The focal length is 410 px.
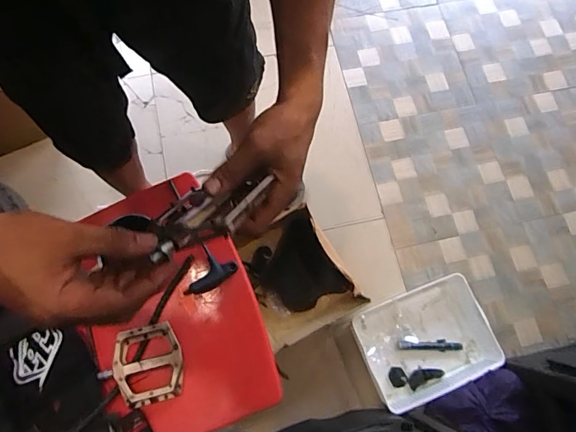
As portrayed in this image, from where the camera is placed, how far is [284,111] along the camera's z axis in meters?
0.366

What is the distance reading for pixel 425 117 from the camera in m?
1.329

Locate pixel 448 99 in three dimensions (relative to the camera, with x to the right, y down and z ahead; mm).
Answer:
(530, -383, 1358)

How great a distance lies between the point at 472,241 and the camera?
4.020 ft

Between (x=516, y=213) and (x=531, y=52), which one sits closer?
(x=516, y=213)

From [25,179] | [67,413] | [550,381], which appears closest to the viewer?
[67,413]

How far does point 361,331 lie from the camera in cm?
112.1

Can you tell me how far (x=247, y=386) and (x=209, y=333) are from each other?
0.349 feet

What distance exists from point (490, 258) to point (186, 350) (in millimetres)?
933

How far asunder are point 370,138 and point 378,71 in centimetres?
25.5

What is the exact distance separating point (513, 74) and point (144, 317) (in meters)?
1.371

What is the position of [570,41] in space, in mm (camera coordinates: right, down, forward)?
(985, -608, 1437)

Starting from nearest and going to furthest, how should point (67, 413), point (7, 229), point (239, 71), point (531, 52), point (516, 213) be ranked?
1. point (7, 229)
2. point (67, 413)
3. point (239, 71)
4. point (516, 213)
5. point (531, 52)

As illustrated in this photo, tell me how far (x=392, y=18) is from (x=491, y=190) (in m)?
0.681

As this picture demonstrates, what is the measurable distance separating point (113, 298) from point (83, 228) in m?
0.055

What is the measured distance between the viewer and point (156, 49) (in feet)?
2.015

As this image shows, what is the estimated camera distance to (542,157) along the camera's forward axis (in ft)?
4.353

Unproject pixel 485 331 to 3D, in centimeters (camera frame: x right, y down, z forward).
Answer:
(52.9, 30.9, 112.3)

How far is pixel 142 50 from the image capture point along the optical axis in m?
0.619

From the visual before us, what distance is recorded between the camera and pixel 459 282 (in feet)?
3.839

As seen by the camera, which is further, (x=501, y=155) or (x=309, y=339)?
(x=501, y=155)

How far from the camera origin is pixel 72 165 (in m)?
1.189

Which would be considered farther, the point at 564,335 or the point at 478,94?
the point at 478,94
